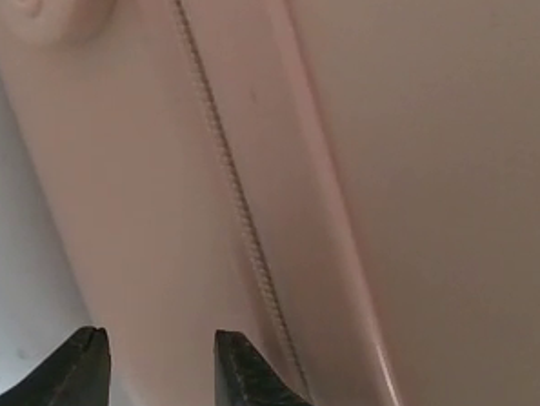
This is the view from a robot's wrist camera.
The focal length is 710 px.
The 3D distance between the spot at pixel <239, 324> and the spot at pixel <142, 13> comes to 6.6cm.
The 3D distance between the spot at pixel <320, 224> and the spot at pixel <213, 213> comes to 2.7cm.
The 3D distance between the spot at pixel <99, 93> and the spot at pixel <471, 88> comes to 8.7cm.
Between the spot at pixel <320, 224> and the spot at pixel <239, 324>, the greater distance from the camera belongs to the spot at pixel <239, 324>.
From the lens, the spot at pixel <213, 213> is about 14.3cm away.
